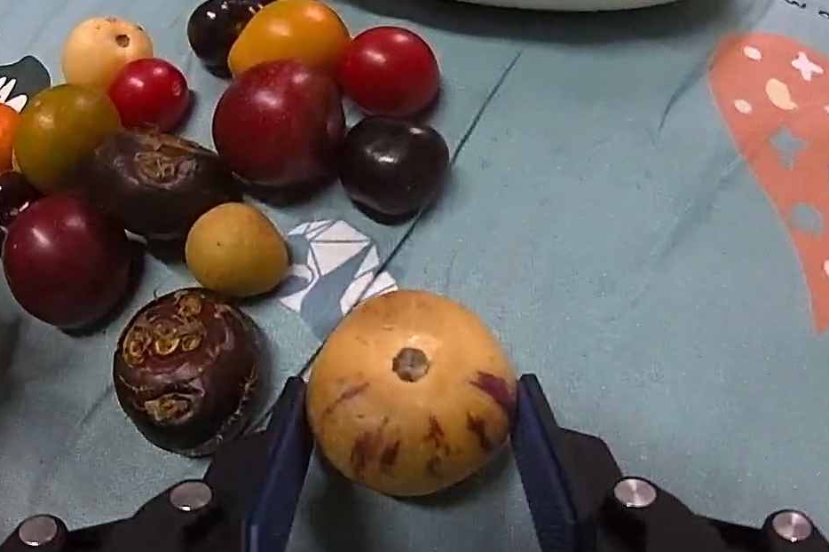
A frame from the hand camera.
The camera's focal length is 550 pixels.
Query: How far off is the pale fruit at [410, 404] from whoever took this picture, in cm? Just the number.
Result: 10.3
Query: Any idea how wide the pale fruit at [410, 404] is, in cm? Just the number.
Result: 4.3
